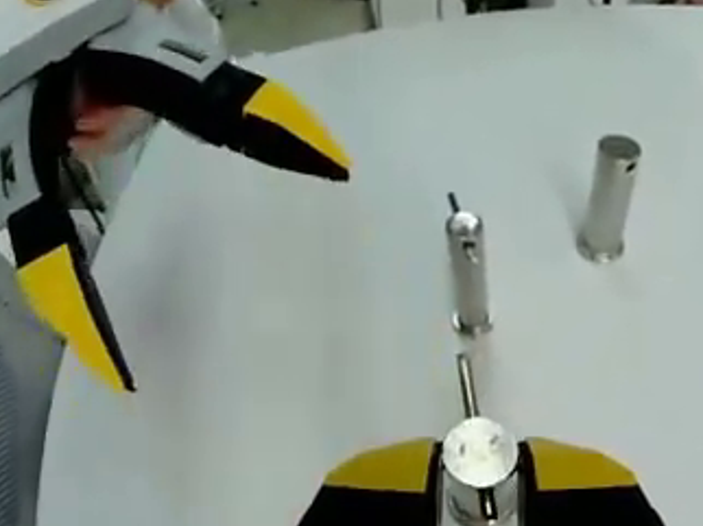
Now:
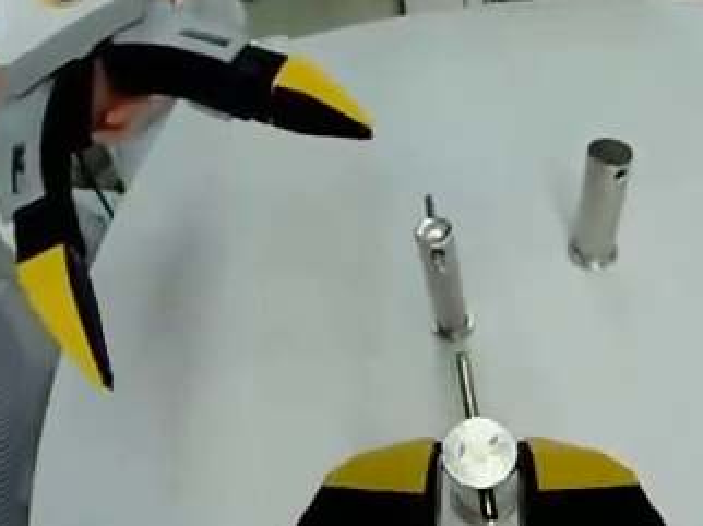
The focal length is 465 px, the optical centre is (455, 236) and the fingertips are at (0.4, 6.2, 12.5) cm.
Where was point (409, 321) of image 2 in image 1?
[411, 325]
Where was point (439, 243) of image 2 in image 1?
[469, 235]
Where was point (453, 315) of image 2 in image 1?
[474, 311]
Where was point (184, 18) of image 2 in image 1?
[165, 27]
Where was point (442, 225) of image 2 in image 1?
[471, 218]
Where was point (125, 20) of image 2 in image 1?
[107, 22]
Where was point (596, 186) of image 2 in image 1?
[607, 180]
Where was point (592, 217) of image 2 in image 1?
[601, 211]
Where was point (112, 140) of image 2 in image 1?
[90, 153]
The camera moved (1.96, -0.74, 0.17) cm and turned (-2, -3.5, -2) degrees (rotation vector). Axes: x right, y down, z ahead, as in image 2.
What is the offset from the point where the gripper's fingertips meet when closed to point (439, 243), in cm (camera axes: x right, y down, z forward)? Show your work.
Same point in image 1: (469, 235)
Lens distortion: small
Corrected for the turn = (469, 235) rotated by (2, 3.5, 2) degrees = (498, 220)
Disparity in x = 498 − 439 = 59 px
Pixels from centre = 498 − 455 = 43 px
Depth = (focal length × move right − pixels from centre × move ahead) / disparity = (465 × 1.96 − 43 × 0.17) / 59 = (911.4 − 7.31) / 59 = 904.09 / 59 = 15.3 cm
Right of the camera = (x − centre x) × depth / focal length = (439 − 455) × 15.3 / 465 = -0.5 cm
Down from the camera = (y − centre y) × depth / focal length = (243 − 236) × 15.3 / 465 = 0.2 cm
Offset = (right, down, depth) − fingertips = (-0.5, 0.2, 15.3) − (0.4, 6.2, 12.5) = (-0.9, -6.0, 2.8) cm
Is that point where the fingertips would close? no
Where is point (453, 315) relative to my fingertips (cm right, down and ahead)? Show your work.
Same point in image 1: (474, 311)
Lens distortion: small
Corrected for the turn = (474, 311) rotated by (2, 3.5, 2) degrees = (500, 296)
Disparity in x = 500 − 453 = 47 px
Pixels from centre = 500 − 455 = 45 px
Depth = (focal length × move right − pixels from centre × move ahead) / disparity = (465 × 1.96 − 45 × 0.17) / 47 = (911.4 − 7.65) / 47 = 903.75 / 47 = 19.2 cm
Right of the camera = (x − centre x) × depth / focal length = (453 − 455) × 19.2 / 465 = -0.1 cm
Down from the camera = (y − centre y) × depth / focal length = (315 − 236) × 19.2 / 465 = 3.3 cm
Offset = (right, down, depth) − fingertips = (-0.1, 3.3, 19.2) − (0.4, 6.2, 12.5) = (-0.5, -2.9, 6.7) cm
Is that point where the fingertips would close? no
